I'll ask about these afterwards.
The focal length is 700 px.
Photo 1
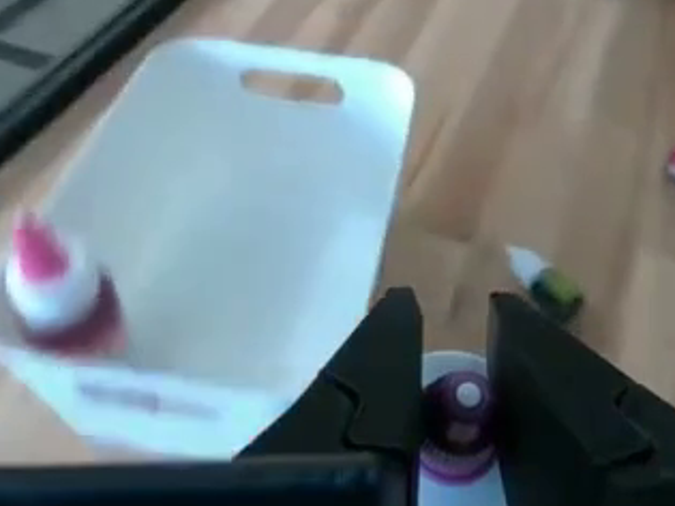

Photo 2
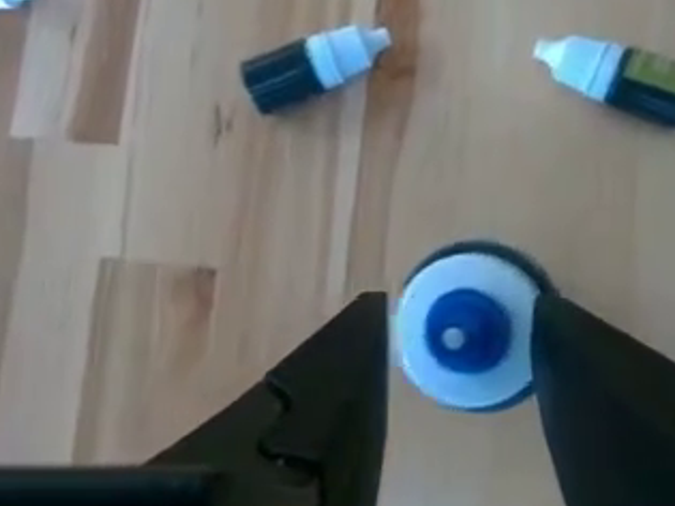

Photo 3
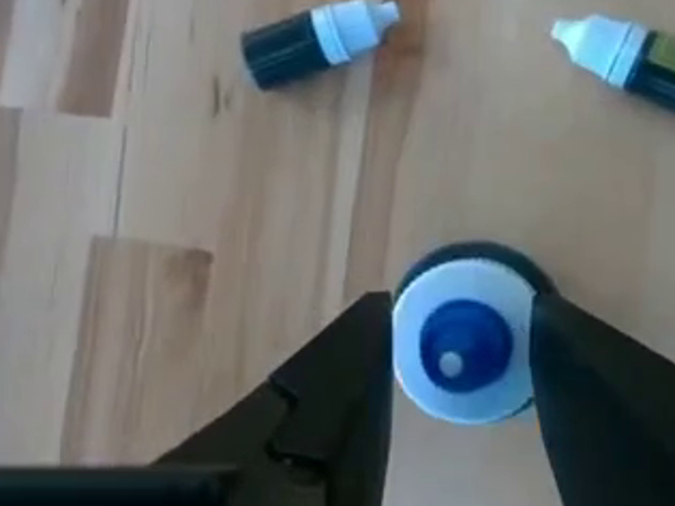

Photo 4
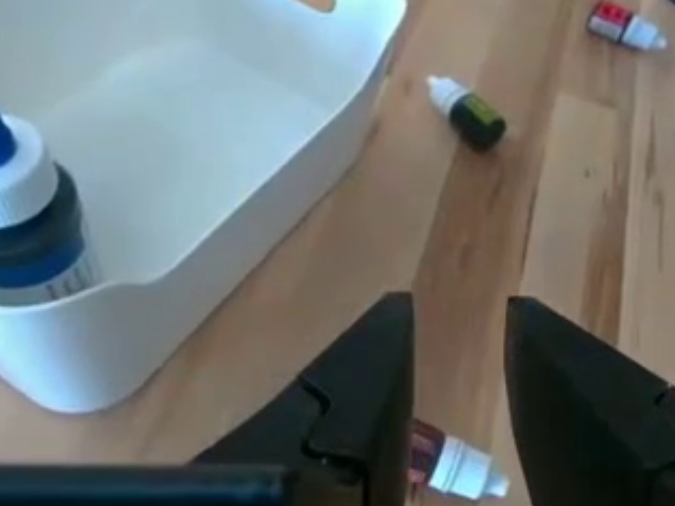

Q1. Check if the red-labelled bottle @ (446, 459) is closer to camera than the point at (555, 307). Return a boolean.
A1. true

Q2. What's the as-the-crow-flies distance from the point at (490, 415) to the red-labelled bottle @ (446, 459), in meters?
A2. About 0.035 meters, straight-line.

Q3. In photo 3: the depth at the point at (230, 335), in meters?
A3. It's about 0.229 meters away.

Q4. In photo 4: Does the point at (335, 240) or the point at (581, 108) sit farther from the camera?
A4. The point at (581, 108), I'd say.

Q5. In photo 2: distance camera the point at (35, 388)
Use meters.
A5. Estimated at 0.255 meters.

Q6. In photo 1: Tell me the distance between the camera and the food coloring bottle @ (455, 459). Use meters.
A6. The food coloring bottle @ (455, 459) sits about 0.094 meters away.

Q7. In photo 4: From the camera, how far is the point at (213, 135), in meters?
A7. Roughly 0.324 meters.

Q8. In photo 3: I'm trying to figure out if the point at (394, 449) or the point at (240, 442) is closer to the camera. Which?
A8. The closer one is the point at (240, 442).

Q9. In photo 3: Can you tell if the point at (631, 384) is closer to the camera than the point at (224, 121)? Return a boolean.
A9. true

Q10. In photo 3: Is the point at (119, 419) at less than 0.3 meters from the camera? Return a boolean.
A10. true

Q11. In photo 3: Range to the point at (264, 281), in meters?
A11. It's about 0.227 meters away.

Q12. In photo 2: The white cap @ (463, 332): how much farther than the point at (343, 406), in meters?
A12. 0.043 meters, approximately.

